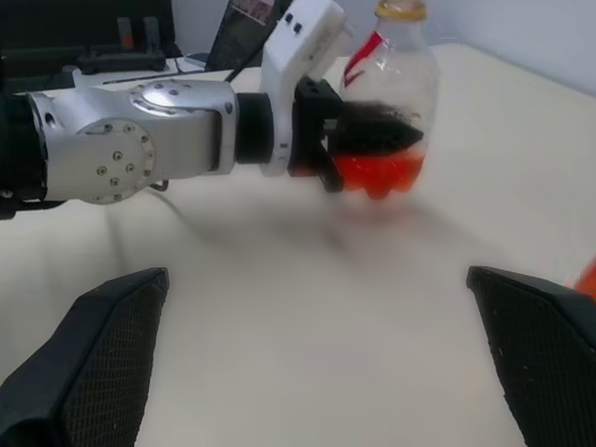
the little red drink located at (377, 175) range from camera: 0.36 meters
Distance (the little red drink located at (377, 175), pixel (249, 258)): 0.12 meters
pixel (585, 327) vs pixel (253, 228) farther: Pixel (253, 228)
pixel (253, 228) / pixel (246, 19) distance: 0.75 meters
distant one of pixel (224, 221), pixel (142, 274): Pixel (224, 221)
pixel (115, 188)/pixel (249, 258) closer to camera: Pixel (115, 188)
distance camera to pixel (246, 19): 0.97 meters
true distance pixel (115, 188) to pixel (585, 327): 0.25 meters
